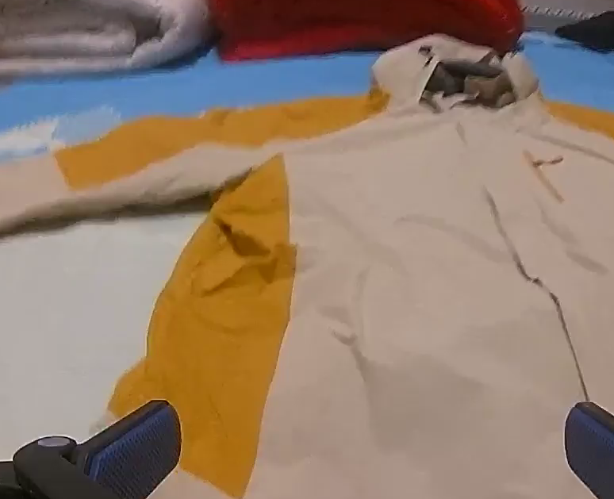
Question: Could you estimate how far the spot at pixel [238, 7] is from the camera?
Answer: I'd estimate 1.012 m.

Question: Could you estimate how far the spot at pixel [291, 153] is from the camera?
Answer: I'd estimate 0.656 m.

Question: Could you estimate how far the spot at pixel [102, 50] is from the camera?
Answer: I'd estimate 1.040 m.

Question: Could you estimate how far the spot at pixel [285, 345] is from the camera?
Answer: I'd estimate 0.417 m.

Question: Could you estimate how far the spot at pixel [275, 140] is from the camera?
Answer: I'd estimate 0.717 m.

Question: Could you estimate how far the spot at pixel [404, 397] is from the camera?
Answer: I'd estimate 0.361 m.

